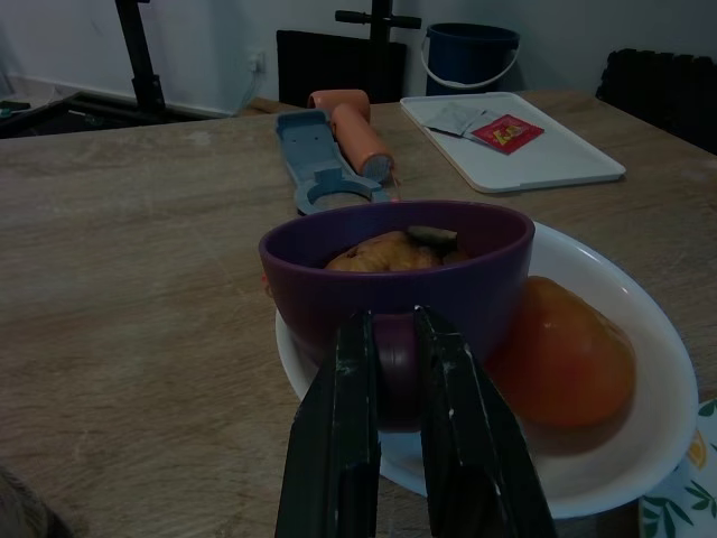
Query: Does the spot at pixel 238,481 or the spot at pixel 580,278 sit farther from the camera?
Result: The spot at pixel 580,278
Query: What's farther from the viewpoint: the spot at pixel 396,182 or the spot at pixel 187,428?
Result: The spot at pixel 396,182
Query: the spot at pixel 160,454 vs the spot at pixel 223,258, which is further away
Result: The spot at pixel 223,258
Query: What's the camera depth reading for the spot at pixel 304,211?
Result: Around 0.328 m
